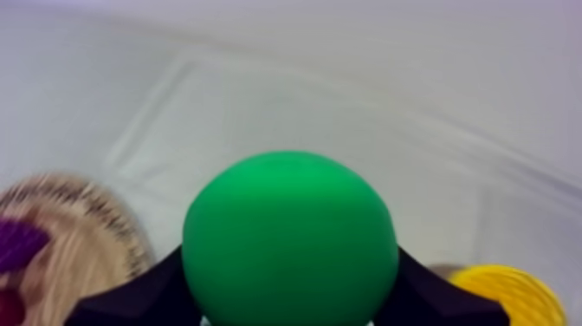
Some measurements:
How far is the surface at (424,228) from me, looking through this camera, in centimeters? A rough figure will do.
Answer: 38 cm
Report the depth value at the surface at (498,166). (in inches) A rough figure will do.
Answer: 17 in
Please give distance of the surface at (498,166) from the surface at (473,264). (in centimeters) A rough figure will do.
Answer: 16 cm
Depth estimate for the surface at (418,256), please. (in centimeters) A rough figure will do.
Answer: 37 cm
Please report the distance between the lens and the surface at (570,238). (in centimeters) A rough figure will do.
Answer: 41 cm
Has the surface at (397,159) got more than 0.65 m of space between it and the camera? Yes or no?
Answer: no
